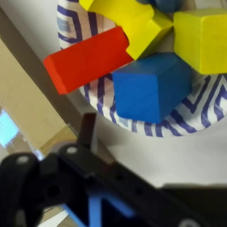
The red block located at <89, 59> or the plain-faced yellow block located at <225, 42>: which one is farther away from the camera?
the red block
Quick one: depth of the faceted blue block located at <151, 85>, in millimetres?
151 millimetres
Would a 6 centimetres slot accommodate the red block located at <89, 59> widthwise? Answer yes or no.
yes
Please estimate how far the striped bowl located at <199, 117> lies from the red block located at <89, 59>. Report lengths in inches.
3.2 inches
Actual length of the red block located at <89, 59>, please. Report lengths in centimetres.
6.2 centimetres
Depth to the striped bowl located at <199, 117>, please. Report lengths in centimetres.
17.6 centimetres
